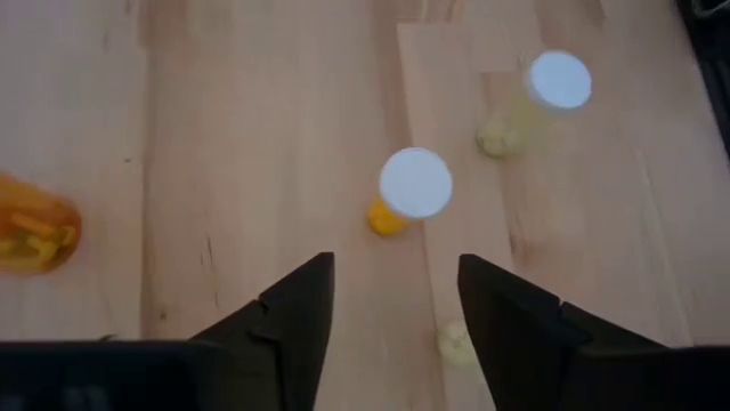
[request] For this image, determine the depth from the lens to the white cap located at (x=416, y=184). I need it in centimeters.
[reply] 14.0 cm
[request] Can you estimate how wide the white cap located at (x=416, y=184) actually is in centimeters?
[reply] 2.8 cm
